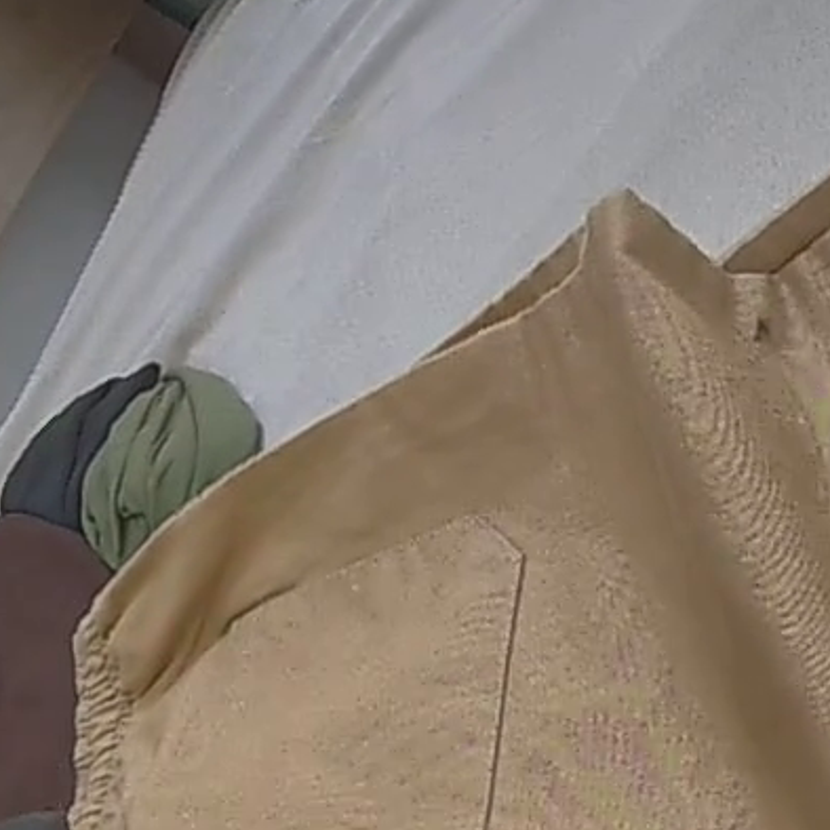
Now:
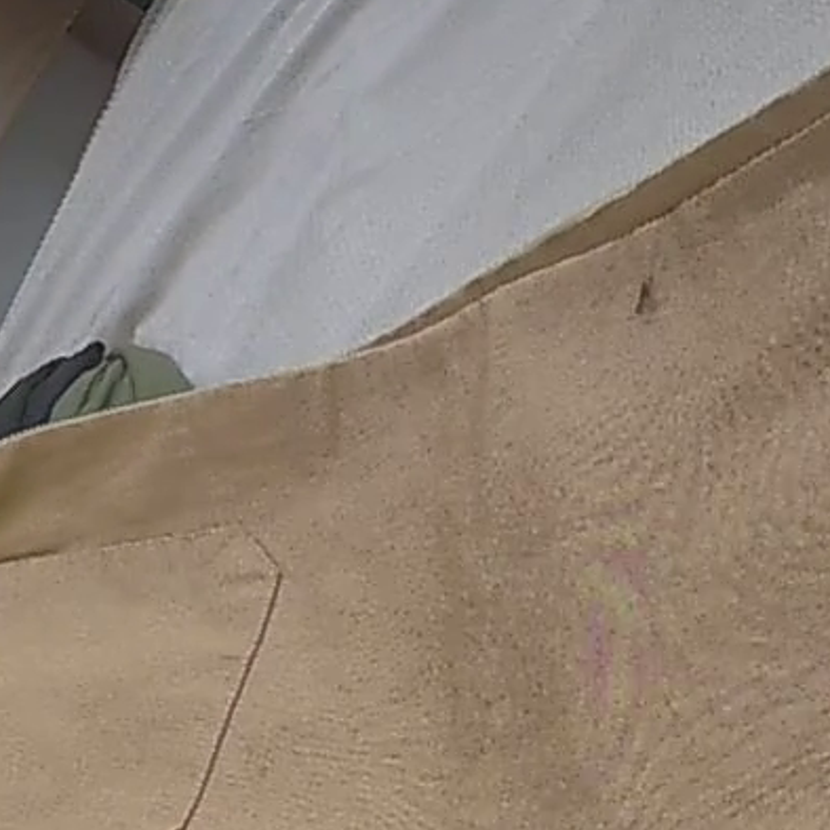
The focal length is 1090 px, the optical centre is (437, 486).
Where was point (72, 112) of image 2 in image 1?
[119, 130]
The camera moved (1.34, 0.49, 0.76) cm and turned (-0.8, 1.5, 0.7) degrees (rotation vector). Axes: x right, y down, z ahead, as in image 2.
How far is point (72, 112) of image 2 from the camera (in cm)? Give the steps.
In image 1: (119, 130)
Lens distortion: too large to triangulate
Depth by eye ≈ 125.4 cm
